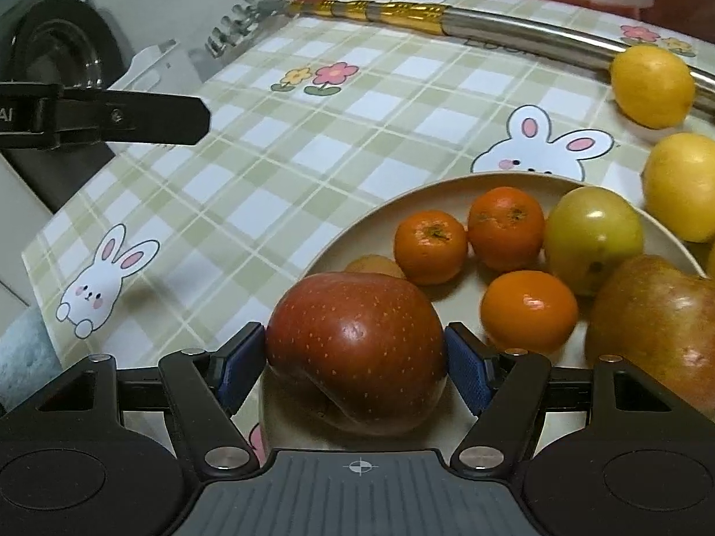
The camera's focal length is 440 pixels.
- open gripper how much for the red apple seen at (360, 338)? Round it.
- 2 in
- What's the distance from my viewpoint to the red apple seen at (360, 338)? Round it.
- 4 in
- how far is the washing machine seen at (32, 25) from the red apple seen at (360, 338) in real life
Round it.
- 52 in
